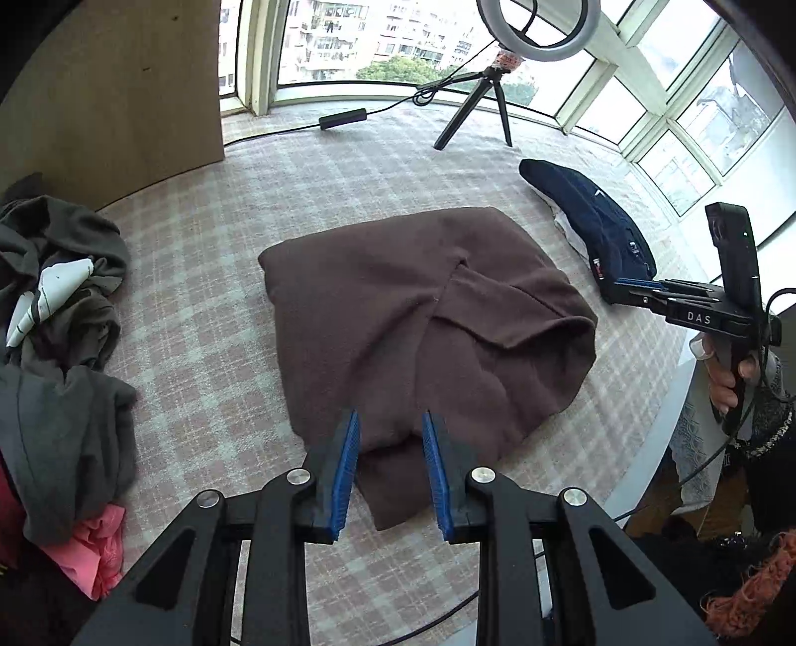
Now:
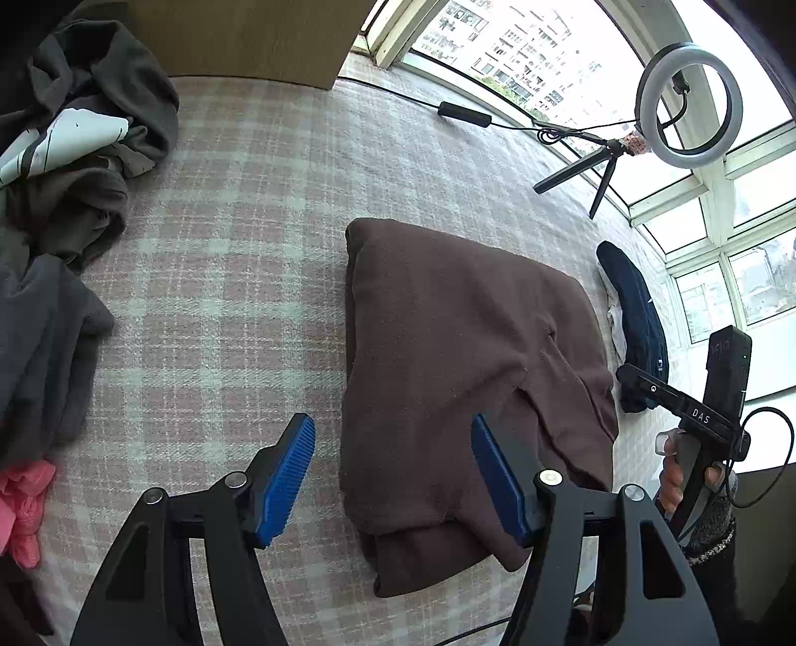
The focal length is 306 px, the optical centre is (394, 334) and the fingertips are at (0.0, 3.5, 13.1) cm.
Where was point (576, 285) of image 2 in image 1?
[493, 212]
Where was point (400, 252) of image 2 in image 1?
[290, 261]
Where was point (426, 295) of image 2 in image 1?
[320, 282]
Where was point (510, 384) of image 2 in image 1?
[423, 317]
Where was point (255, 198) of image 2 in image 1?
[198, 270]
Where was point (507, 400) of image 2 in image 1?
[424, 330]
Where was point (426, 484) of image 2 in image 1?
[366, 417]
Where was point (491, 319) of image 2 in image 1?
[389, 274]
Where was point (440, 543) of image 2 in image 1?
[410, 468]
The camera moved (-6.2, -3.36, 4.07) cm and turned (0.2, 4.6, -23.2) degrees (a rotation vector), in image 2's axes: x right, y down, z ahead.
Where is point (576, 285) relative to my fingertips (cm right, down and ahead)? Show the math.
In image 1: (493, 212)
Lens distortion: too large to triangulate
Depth ≈ 24.7 cm
Right of the camera ≈ 17.0 cm
Down from the camera ≈ -4.6 cm
Offset = (right, down, depth) - fingertips = (17.0, -4.6, 24.7) - (0.0, 3.5, 13.1) = (17.0, -8.1, 11.6) cm
Between the fingers? no
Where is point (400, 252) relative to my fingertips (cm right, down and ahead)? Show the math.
In image 1: (290, 261)
Lens distortion: small
Corrected for the turn = (290, 261) rotated by (-0.2, -4.6, 23.2) degrees = (301, 219)
Shift in x = 301 - 400 = -99 px
Pixels from centre = 301 - 394 = -93 px
Depth = (focal length * move right - pixels from centre * move ahead) / shift = (306 * (-6.2) - (-93) * 4.07) / (-99) = (-1897.2 - (-378.51)) / (-99) = -1518.69 / (-99) = 15.3 cm
Right of the camera = (x - centre x) * depth / focal length = (400 - 394) * 15.3 / 306 = 0.3 cm
Down from the camera = (y - centre y) * depth / focal length = (252 - 334) * 15.3 / 306 = -4.1 cm
Offset = (right, down, depth) - fingertips = (0.3, -4.1, 15.3) - (0.0, 3.5, 13.1) = (0.3, -7.6, 2.2) cm
Between the fingers? no
